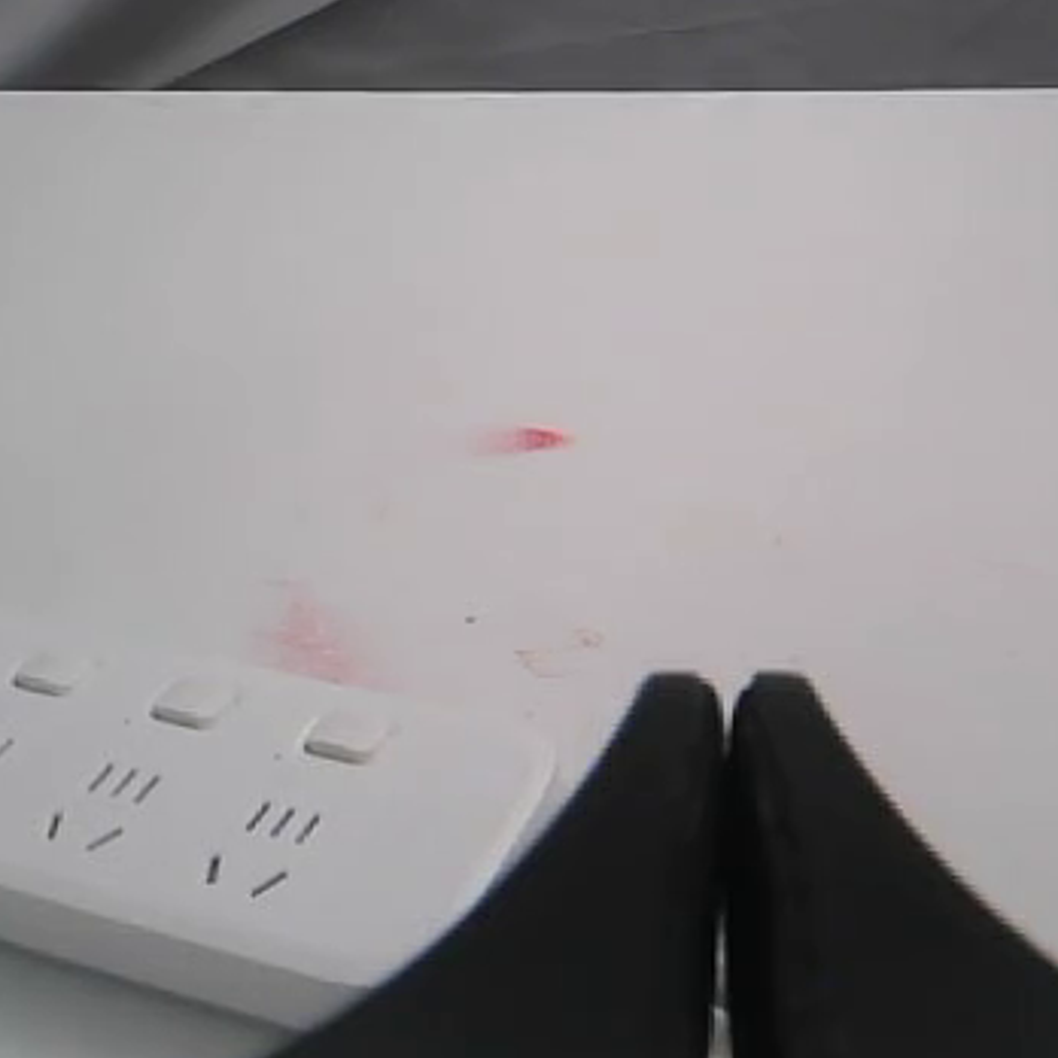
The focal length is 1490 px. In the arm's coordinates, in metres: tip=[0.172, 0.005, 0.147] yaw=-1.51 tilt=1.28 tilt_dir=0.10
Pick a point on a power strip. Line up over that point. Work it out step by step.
Power strip: pixel (238, 837)
Spot straight below the gripper: below the image
Gap right in the image ~ -0.115 m
Gap up in the image ~ 0.124 m
Image right, in the arm's axes = (cos(yaw), sin(yaw)) = (cos(-1.51), sin(-1.51)) = (0.061, -0.998)
Image up, in the arm's axes = (-sin(yaw), cos(yaw)) = (0.998, 0.061)
Move = gap right * image right + gap up * image up = -0.115 * (0.061, -0.998) + 0.124 * (0.998, 0.061) = (0.117, 0.122) m
Goal = tip + move = (0.172, 0.005) + (0.117, 0.122) = (0.289, 0.127) m
Distance to move = sqrt(0.117**2 + 0.122**2) = 0.169 m
Lined up before the move (within 0.02 m)? 0.169 >= 0.02, so no
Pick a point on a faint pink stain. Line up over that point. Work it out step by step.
Faint pink stain: pixel (314, 646)
Spot straight below the gripper: below the image
Gap right in the image ~ -0.126 m
Gap up in the image ~ 0.214 m
Image right, in the arm's axes = (cos(yaw), sin(yaw)) = (cos(-1.51), sin(-1.51)) = (0.061, -0.998)
Image up, in the arm's axes = (-sin(yaw), cos(yaw)) = (0.998, 0.061)
Move = gap right * image right + gap up * image up = -0.126 * (0.061, -0.998) + 0.214 * (0.998, 0.061) = (0.206, 0.139) m
Goal = tip + move = (0.172, 0.005) + (0.206, 0.139) = (0.378, 0.144) m
Distance to move = sqrt(0.206**2 + 0.139**2) = 0.249 m
Lined up before the move (within 0.02 m)? 0.249 >= 0.02, so no
